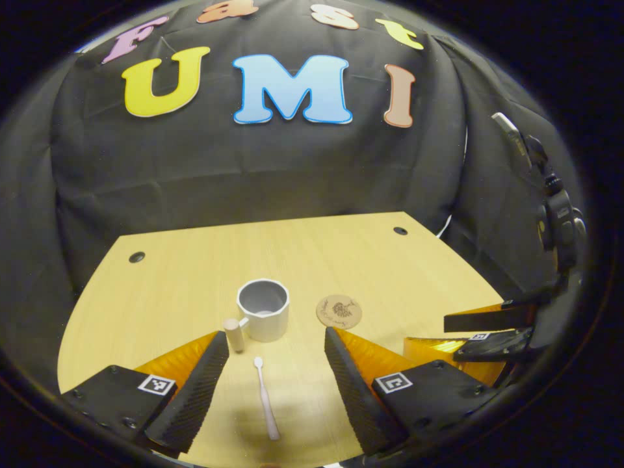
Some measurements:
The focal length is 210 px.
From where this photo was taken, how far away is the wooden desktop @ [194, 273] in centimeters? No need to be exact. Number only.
46
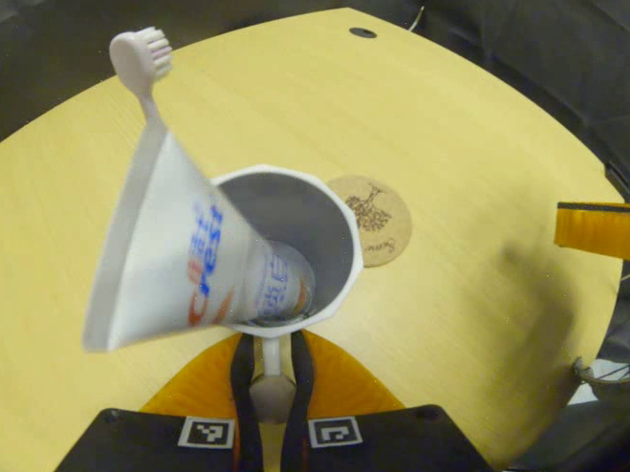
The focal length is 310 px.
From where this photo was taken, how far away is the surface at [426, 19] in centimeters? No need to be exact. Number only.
72
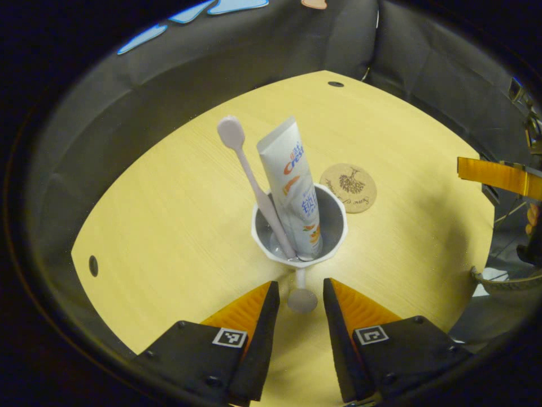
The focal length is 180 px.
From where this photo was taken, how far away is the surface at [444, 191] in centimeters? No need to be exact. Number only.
25
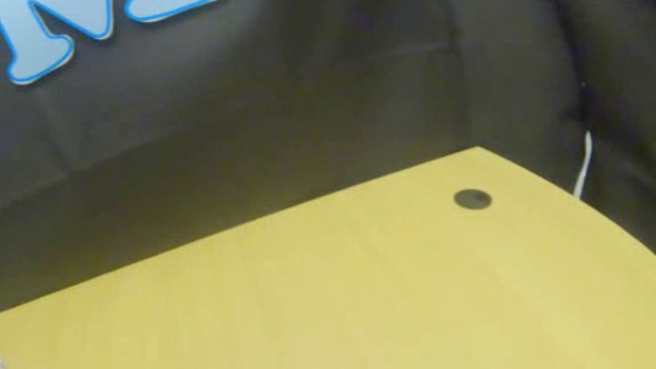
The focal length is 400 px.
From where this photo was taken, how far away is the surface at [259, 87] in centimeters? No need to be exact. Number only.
56
